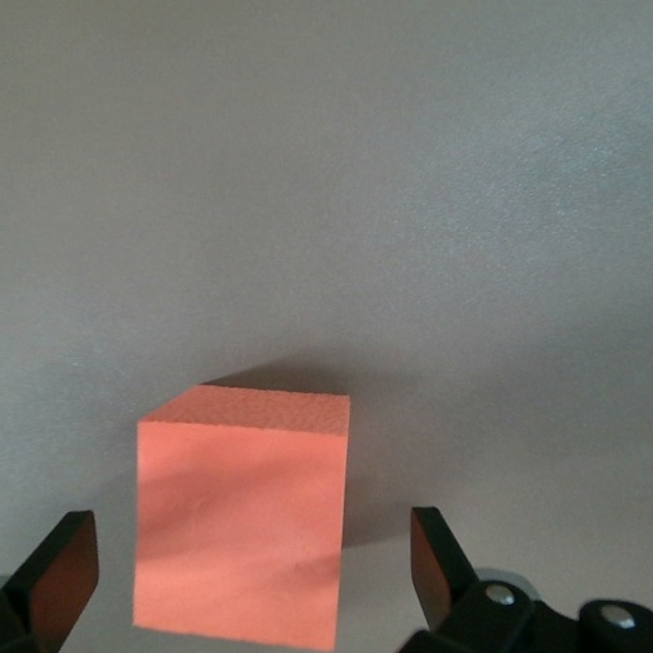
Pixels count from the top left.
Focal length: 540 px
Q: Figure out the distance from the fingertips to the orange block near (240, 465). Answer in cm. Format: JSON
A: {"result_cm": 3.0}
